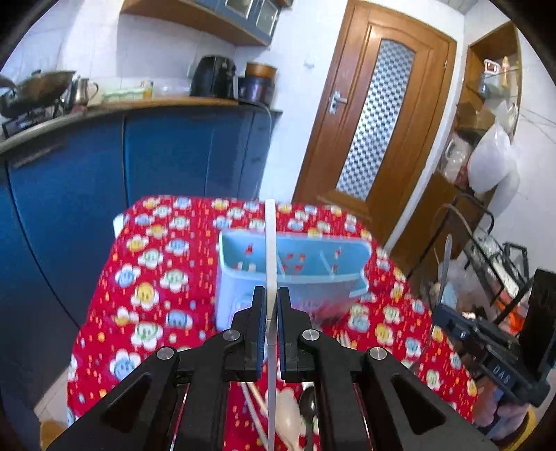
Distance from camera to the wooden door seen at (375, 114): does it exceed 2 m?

no

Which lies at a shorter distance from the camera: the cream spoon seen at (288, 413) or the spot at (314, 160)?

the cream spoon seen at (288, 413)

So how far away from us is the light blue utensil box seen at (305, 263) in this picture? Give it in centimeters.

27.4 cm

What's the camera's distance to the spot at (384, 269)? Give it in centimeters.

41.6 cm

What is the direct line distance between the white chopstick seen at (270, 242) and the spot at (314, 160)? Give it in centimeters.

153.1 cm

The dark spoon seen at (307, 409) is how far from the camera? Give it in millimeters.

170 mm

